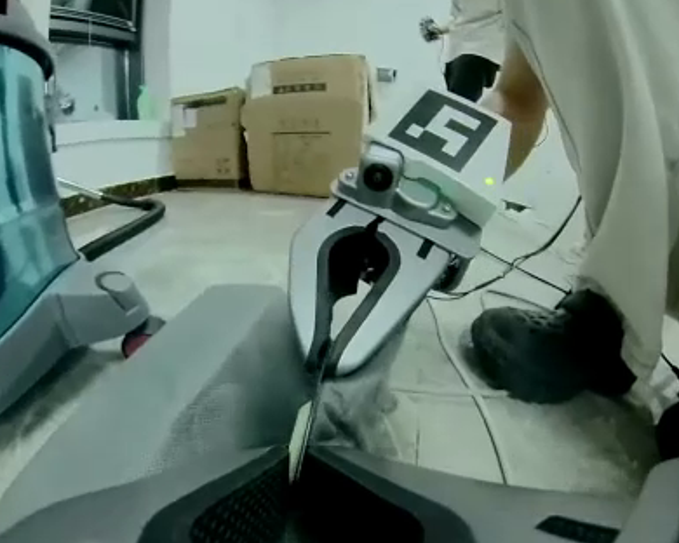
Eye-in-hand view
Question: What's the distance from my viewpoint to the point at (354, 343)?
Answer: 13.6 centimeters.

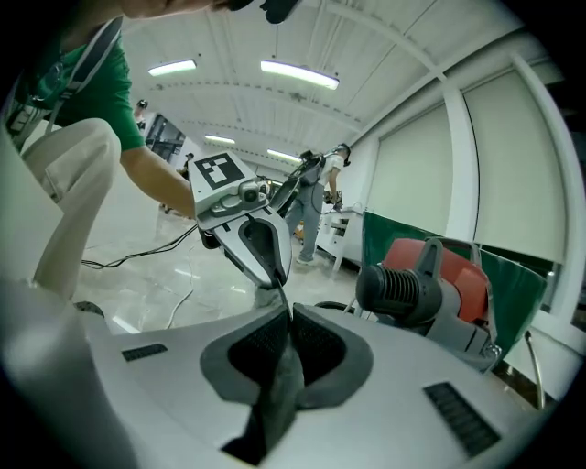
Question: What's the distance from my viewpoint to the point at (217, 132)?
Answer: 376.5 centimeters.

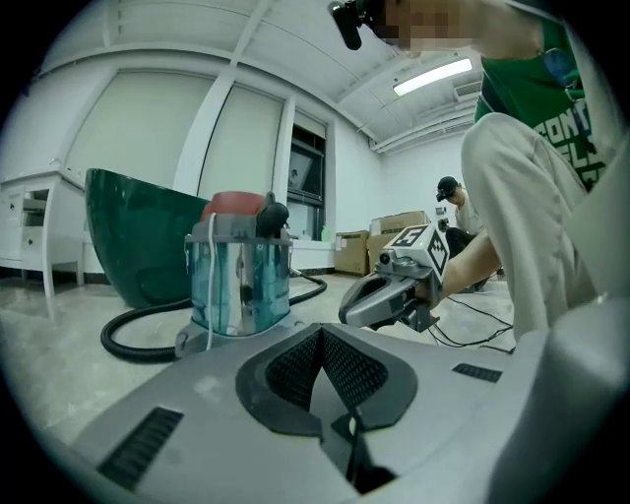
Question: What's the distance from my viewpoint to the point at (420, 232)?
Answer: 20.2 centimeters.

